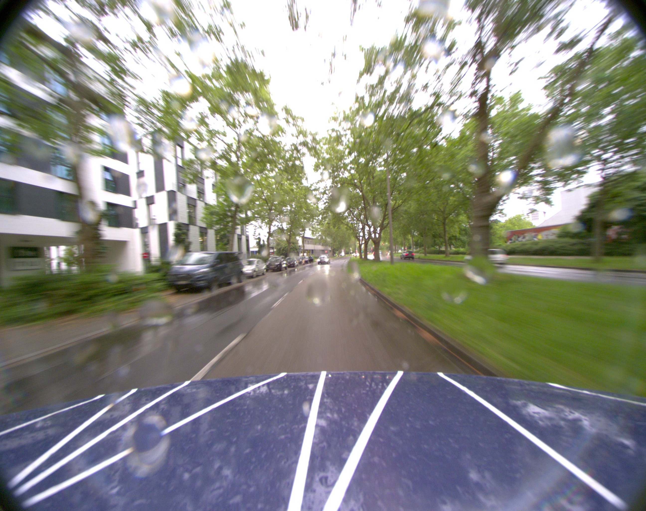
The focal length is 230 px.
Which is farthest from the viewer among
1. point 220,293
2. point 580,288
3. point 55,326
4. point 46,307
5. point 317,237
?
point 317,237

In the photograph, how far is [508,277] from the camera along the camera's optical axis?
6784mm

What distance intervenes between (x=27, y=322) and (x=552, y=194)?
3539 cm

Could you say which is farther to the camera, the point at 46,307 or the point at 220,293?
the point at 220,293

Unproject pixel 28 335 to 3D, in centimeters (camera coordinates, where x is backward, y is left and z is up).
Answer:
(-545, 712, -187)

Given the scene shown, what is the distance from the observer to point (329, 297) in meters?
9.11

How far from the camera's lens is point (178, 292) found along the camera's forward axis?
10987 mm

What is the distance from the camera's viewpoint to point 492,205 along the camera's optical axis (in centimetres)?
691

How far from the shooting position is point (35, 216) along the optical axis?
1471 centimetres

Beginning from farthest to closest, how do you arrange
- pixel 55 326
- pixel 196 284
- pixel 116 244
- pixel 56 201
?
pixel 116 244
pixel 56 201
pixel 196 284
pixel 55 326

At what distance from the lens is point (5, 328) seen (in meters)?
5.77

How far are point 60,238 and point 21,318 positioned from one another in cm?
1851

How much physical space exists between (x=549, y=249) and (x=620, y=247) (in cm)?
635

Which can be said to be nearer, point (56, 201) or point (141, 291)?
point (141, 291)

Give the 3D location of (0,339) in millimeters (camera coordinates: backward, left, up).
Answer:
(-5266, 7506, -1885)

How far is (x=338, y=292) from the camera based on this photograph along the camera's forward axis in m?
8.79

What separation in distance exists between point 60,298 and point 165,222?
24.6m

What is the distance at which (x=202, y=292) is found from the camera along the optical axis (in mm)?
11335

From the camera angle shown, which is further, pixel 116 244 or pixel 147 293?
pixel 116 244

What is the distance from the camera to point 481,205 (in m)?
7.07

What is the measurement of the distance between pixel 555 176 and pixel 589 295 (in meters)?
21.6

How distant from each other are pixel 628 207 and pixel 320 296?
2755 cm

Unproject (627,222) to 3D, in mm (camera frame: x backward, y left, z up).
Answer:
(-22570, -30194, 3563)
